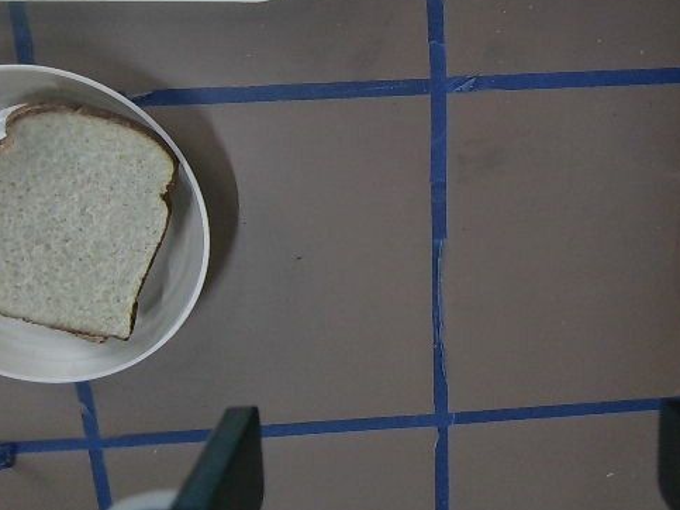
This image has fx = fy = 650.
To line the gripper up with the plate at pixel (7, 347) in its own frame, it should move 268 millimetres to the left and 76 millimetres down.
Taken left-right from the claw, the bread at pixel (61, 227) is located 211 millimetres to the left.
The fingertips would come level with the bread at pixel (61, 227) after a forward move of 217 millimetres.
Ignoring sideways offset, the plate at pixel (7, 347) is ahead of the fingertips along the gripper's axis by 249 millimetres.
